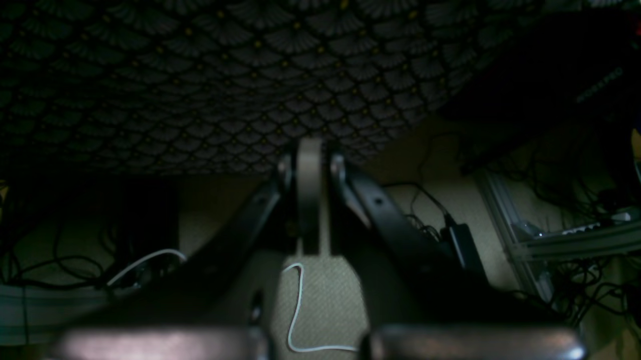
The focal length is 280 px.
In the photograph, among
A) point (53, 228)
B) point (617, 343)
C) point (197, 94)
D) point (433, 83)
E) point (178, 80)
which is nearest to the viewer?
point (178, 80)

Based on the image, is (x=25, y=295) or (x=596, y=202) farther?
(x=596, y=202)

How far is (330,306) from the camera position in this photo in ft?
2.409

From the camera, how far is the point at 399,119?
1.053 feet

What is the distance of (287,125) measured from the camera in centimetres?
34.6

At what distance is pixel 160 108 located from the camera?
267mm

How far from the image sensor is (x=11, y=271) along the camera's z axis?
633mm

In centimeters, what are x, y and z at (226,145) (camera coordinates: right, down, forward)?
(-12.3, -4.5, 35.8)

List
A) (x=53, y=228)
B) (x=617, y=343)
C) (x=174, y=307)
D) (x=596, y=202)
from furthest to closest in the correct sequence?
(x=596, y=202) → (x=617, y=343) → (x=53, y=228) → (x=174, y=307)

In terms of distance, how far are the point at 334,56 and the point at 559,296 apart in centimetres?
108.5

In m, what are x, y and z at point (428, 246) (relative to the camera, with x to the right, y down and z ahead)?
(0.025, 0.016, 0.065)

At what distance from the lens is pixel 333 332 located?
71.3 cm

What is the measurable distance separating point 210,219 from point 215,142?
1.505 ft

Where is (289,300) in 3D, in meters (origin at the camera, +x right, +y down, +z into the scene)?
(-0.083, 0.314, 0.719)

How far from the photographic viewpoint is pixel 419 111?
0.311 meters

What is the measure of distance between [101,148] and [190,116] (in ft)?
0.339

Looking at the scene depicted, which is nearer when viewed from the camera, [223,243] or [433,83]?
[223,243]

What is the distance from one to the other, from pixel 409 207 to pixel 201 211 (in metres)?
0.632

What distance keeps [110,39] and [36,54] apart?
67 millimetres

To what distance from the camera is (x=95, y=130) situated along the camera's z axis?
0.271 meters

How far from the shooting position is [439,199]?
36.42 inches

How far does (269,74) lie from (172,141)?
0.192m

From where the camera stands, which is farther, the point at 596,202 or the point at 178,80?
the point at 596,202
